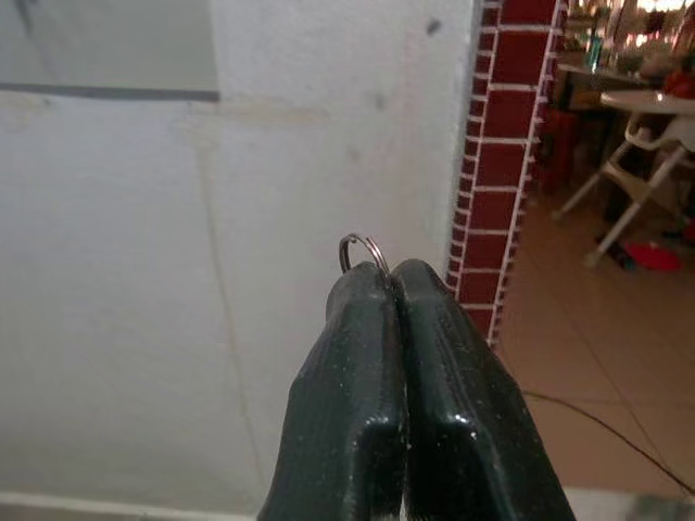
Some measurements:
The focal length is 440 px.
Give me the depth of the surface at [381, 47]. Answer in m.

0.456

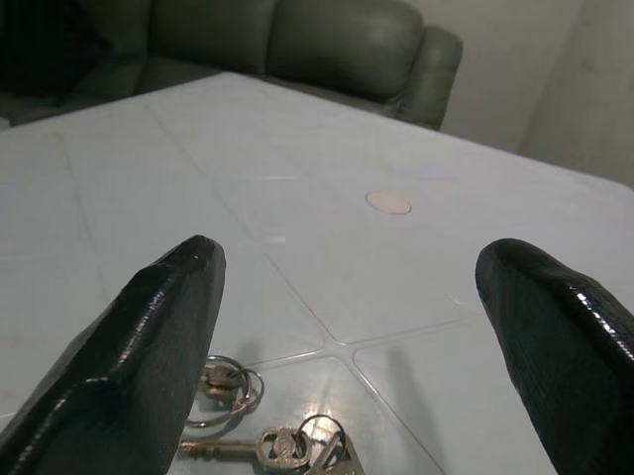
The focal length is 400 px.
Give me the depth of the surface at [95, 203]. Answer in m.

0.303

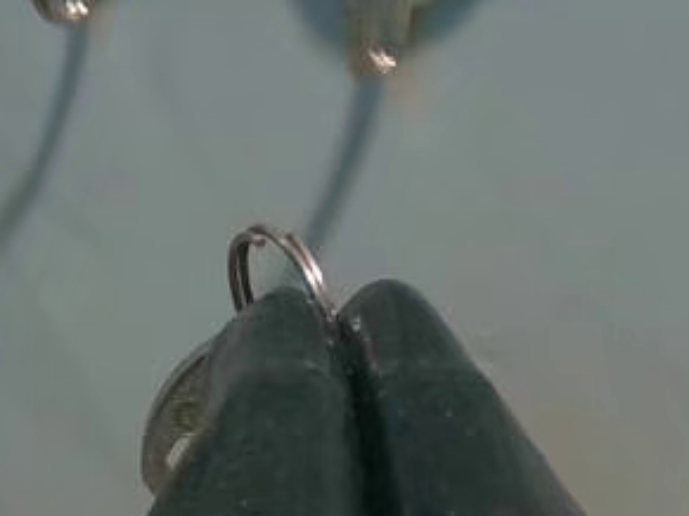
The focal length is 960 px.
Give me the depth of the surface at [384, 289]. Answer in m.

0.100

